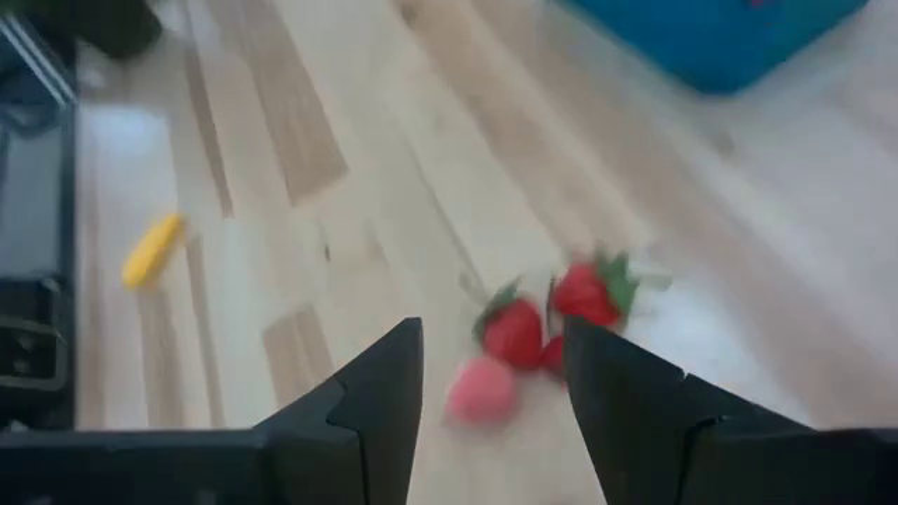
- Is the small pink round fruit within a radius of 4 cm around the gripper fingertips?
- no
